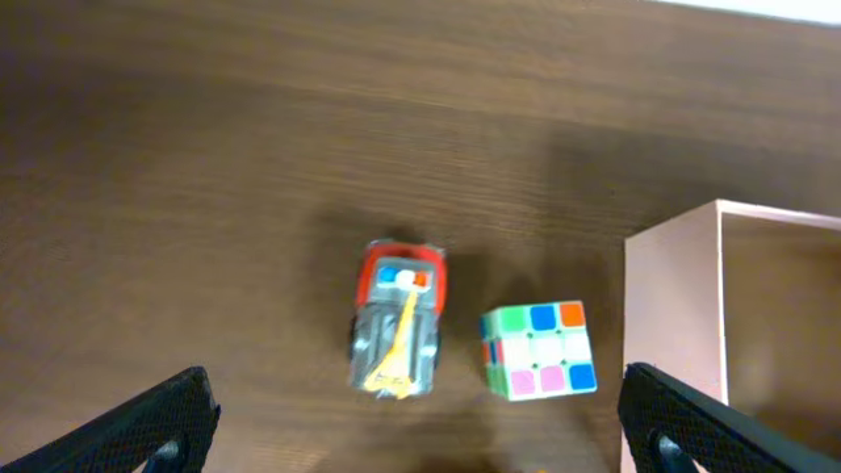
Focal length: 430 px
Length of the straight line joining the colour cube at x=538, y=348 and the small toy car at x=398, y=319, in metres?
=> 0.090 m
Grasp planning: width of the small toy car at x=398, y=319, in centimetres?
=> 5.2 cm
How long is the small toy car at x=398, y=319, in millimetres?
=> 94 mm
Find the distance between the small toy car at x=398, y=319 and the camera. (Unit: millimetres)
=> 251 mm
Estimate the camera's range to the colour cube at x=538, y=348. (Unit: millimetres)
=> 266 mm
